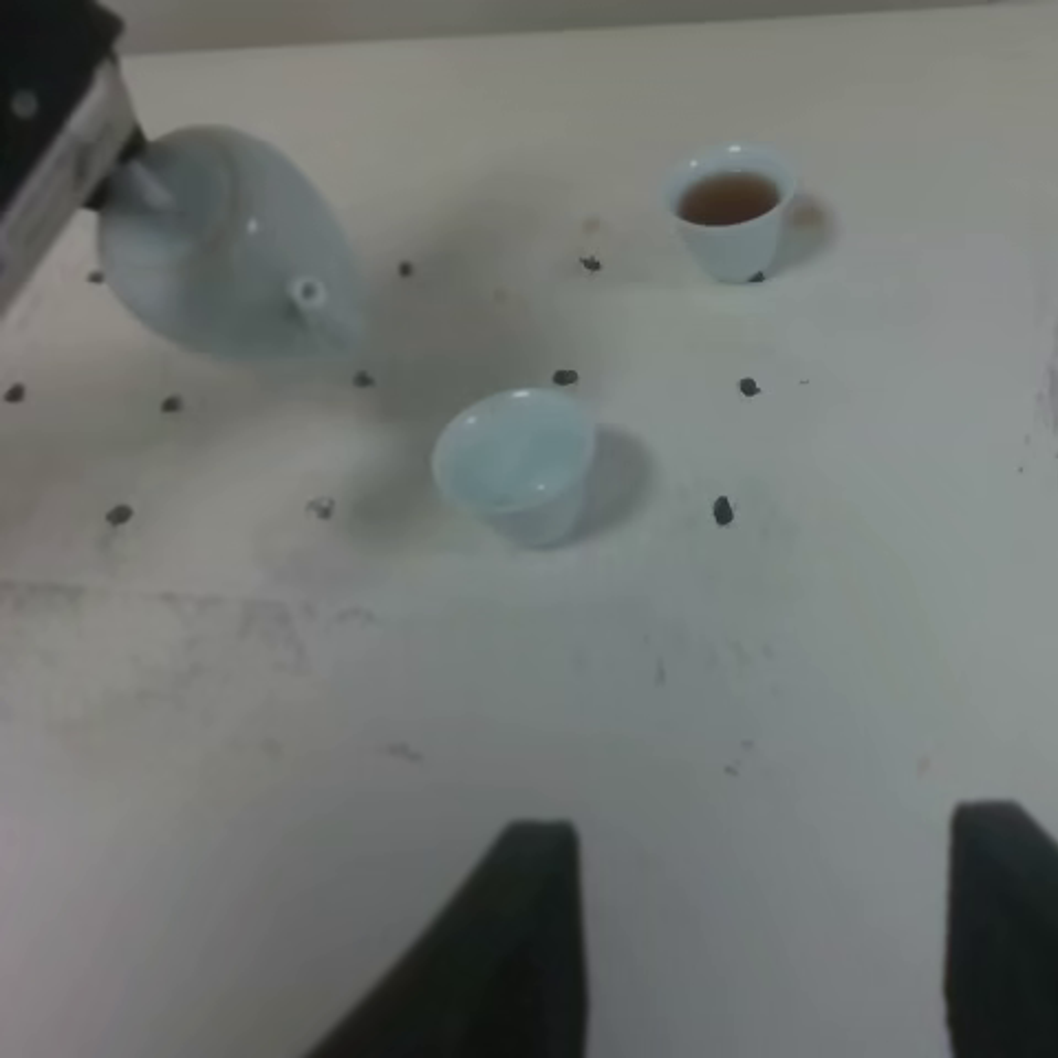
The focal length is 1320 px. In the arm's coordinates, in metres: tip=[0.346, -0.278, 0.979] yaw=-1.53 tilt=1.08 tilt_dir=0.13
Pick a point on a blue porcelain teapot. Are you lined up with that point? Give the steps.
Blue porcelain teapot: pixel (210, 254)
Going straight down, the gripper lands: below the picture
Error right in the picture ≈ -0.179 m
Error up in the picture ≈ 0.277 m
Picture right, in the arm's axes = (cos(yaw), sin(yaw)) = (cos(-1.53), sin(-1.53)) = (0.041, -0.999)
Picture up, in the arm's axes = (-sin(yaw), cos(yaw)) = (0.999, 0.041)
Move = error right · picture right + error up · picture up = -0.179 · (0.041, -0.999) + 0.277 · (0.999, 0.041) = (0.269, 0.190) m
Target = tip + move = (0.346, -0.278) + (0.269, 0.190) = (0.615, -0.088) m
Length of the move = √(0.269² + 0.190²) = 0.329 m
Lined up (within 0.02 m)? 0.329 ≥ 0.02, so no
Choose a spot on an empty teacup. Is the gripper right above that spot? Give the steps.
Empty teacup: pixel (512, 457)
Going straight down, the gripper lands: below the picture
Error right in the picture ≈ -0.115 m
Error up in the picture ≈ 0.279 m
Picture right, in the arm's axes = (cos(yaw), sin(yaw)) = (cos(-1.53), sin(-1.53)) = (0.041, -0.999)
Picture up, in the arm's axes = (-sin(yaw), cos(yaw)) = (0.999, 0.041)
Move = error right · picture right + error up · picture up = -0.115 · (0.041, -0.999) + 0.279 · (0.999, 0.041) = (0.274, 0.126) m
Target = tip + move = (0.346, -0.278) + (0.274, 0.126) = (0.620, -0.152) m
Length of the move = √(0.274² + 0.126²) = 0.302 m
Lined up (within 0.02 m)? 0.302 ≥ 0.02, so no
